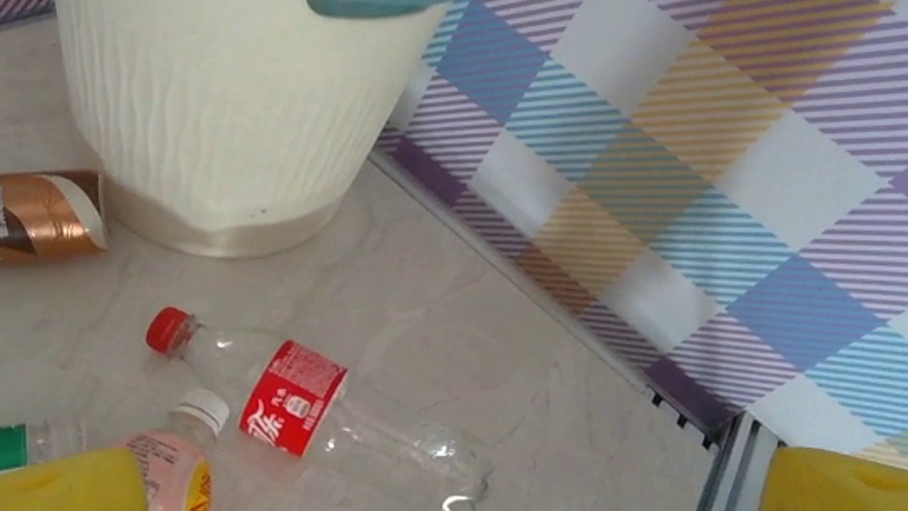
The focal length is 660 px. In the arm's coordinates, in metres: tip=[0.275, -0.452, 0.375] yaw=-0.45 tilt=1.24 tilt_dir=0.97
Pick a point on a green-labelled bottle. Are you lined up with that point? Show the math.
Green-labelled bottle: at (7, 446)
Spot straight below the gripper: below the picture
Gap right in the picture ~ -0.121 m
Gap up in the picture ~ 0.114 m
Picture right, in the arm's axes = (cos(yaw), sin(yaw)) = (cos(-0.45), sin(-0.45)) = (0.900, -0.435)
Picture up, in the arm's axes = (-sin(yaw), cos(yaw)) = (0.435, 0.900)
Move = gap right * picture right + gap up * picture up = -0.121 * (0.900, -0.435) + 0.114 * (0.435, 0.900) = (-0.059, 0.155) m
Target = tip + move = (0.275, -0.452) + (-0.059, 0.155) = (0.216, -0.297) m
Length of the move = sqrt((-0.059)**2 + 0.155**2) = 0.166 m
Lined up (within 0.02 m)? 0.166 >= 0.02, so no
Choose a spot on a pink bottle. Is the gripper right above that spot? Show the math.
Pink bottle: at (166, 495)
Spot straight below the gripper: below the picture
Gap right in the picture ~ -0.038 m
Gap up in the picture ~ 0.094 m
Picture right, in the arm's axes = (cos(yaw), sin(yaw)) = (cos(-0.45), sin(-0.45)) = (0.900, -0.435)
Picture up, in the arm's axes = (-sin(yaw), cos(yaw)) = (0.435, 0.900)
Move = gap right * picture right + gap up * picture up = -0.038 * (0.900, -0.435) + 0.094 * (0.435, 0.900) = (0.007, 0.101) m
Target = tip + move = (0.275, -0.452) + (0.007, 0.101) = (0.282, -0.351) m
Length of the move = sqrt(0.007**2 + 0.101**2) = 0.101 m
Lined up (within 0.02 m)? 0.101 >= 0.02, so no
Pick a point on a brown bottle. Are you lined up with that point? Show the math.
Brown bottle: at (7, 214)
Spot straight below the gripper: below the picture
Gap right in the picture ~ -0.176 m
Gap up in the picture ~ 0.248 m
Picture right, in the arm's axes = (cos(yaw), sin(yaw)) = (cos(-0.45), sin(-0.45)) = (0.900, -0.435)
Picture up, in the arm's axes = (-sin(yaw), cos(yaw)) = (0.435, 0.900)
Move = gap right * picture right + gap up * picture up = -0.176 * (0.900, -0.435) + 0.248 * (0.435, 0.900) = (-0.051, 0.300) m
Target = tip + move = (0.275, -0.452) + (-0.051, 0.300) = (0.224, -0.152) m
Length of the move = sqrt((-0.051)**2 + 0.300**2) = 0.304 m
Lined up (within 0.02 m)? 0.304 >= 0.02, so no
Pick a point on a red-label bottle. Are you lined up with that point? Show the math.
Red-label bottle: at (299, 401)
Spot straight below the gripper: below the picture
Gap right in the picture ~ 0.023 m
Gap up in the picture ~ 0.163 m
Picture right, in the arm's axes = (cos(yaw), sin(yaw)) = (cos(-0.45), sin(-0.45)) = (0.900, -0.435)
Picture up, in the arm's axes = (-sin(yaw), cos(yaw)) = (0.435, 0.900)
Move = gap right * picture right + gap up * picture up = 0.023 * (0.900, -0.435) + 0.163 * (0.435, 0.900) = (0.092, 0.137) m
Target = tip + move = (0.275, -0.452) + (0.092, 0.137) = (0.367, -0.315) m
Length of the move = sqrt(0.092**2 + 0.137**2) = 0.165 m
Lined up (within 0.02 m)? 0.165 >= 0.02, so no
